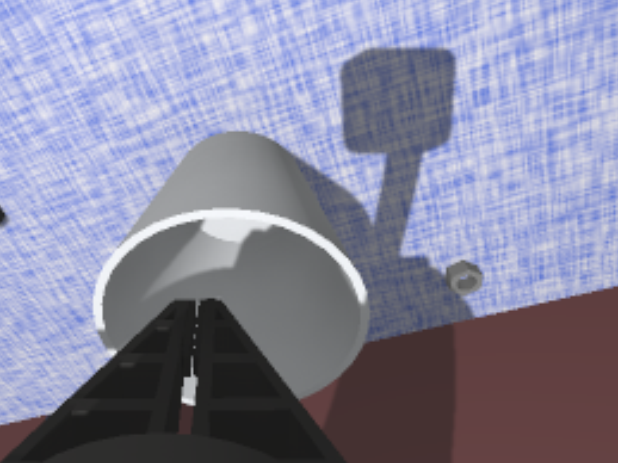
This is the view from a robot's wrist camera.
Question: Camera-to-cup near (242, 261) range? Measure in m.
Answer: approximately 0.231 meters

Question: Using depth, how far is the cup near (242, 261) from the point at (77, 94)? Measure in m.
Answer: approximately 0.111 meters

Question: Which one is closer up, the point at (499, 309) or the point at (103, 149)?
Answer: the point at (103, 149)

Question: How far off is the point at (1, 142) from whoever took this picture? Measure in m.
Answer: approximately 0.198 meters

